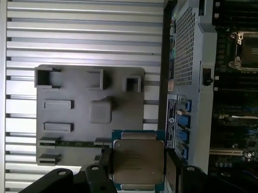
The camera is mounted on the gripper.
- What depth would a depth sensor at the camera report for the spot at pixel [193, 162]?
- 8.6 in.
- How far from the camera would you say the spot at pixel [19, 185] is?
- 15.3 in.
- distance from camera to the spot at pixel [177, 63]?
- 11.9 in.
- Now determine: the spot at pixel [88, 97] or the spot at pixel [200, 78], which is farther from the camera?
- The spot at pixel [88, 97].
- The grey fixture plate at pixel [91, 84] closer than 30 in to the lens? True or false?
- True.
- How much distance separates the camera from the spot at pixel [89, 126]?
- 14.9 in.
- i need the depth for the spot at pixel [91, 38]
- 14.9 in.
- The spot at pixel [88, 97] and the grey fixture plate at pixel [91, 84]: distance?
- 1.1 in.
